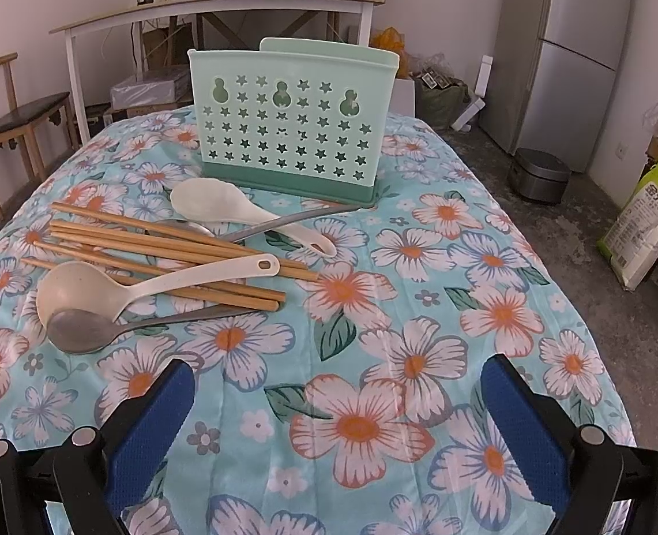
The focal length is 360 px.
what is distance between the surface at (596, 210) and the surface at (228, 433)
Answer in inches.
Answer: 80.1 inches.
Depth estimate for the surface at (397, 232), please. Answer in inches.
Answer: 11.9 inches.
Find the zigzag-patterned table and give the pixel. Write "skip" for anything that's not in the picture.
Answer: skip
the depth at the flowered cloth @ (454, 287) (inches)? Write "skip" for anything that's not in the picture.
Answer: 10.3 inches.
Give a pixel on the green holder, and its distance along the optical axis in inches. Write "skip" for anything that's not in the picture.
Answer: (290, 126), 11.7 inches
